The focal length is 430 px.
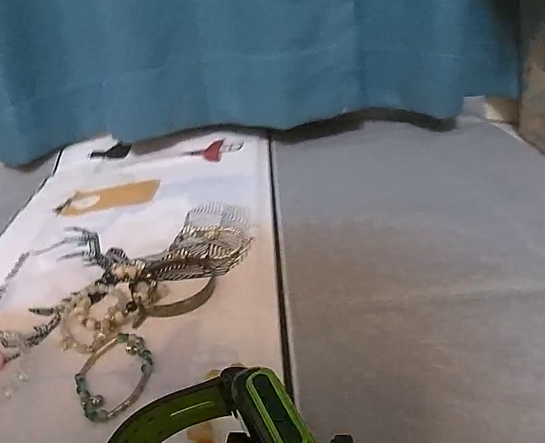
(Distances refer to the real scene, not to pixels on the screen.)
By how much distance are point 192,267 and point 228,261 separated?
2.7cm

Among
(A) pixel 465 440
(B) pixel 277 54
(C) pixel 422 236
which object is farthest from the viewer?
(B) pixel 277 54

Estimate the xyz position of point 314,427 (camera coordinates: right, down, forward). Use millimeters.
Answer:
(20, 97, 188)

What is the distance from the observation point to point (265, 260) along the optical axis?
1.042 feet

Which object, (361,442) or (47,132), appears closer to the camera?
(361,442)

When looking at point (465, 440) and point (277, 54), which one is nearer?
point (465, 440)

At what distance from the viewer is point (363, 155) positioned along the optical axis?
486 mm

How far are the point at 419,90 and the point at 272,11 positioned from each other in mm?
215

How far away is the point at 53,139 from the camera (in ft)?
1.974

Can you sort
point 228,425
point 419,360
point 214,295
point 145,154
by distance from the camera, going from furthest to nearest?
1. point 145,154
2. point 214,295
3. point 419,360
4. point 228,425

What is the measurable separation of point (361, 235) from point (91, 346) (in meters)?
0.216

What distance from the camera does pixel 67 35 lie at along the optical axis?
546mm

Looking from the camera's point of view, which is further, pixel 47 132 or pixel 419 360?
pixel 47 132

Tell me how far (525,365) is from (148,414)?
20.1 centimetres

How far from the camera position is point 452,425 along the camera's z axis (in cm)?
17.8

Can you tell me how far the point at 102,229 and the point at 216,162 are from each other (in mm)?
165

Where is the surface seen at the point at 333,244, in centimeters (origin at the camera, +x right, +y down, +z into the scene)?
(4.6, 1.7, 32.8)

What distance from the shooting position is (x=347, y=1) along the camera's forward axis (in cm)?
46.2

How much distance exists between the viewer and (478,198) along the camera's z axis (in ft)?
1.247

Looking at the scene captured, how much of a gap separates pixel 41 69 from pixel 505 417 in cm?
67.8

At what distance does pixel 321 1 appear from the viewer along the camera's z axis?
45.3 centimetres

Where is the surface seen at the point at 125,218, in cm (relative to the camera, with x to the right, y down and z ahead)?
(-14.3, -0.8, 41.0)

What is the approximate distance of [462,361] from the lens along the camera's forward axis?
214mm
